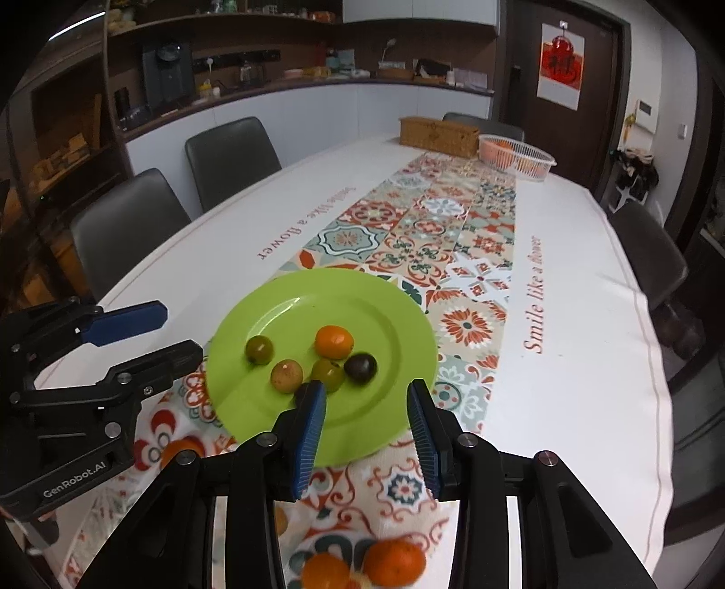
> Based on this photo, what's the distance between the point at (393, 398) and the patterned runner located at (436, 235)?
285 mm
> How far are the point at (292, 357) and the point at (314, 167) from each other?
588 mm
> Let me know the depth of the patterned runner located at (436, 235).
417 mm
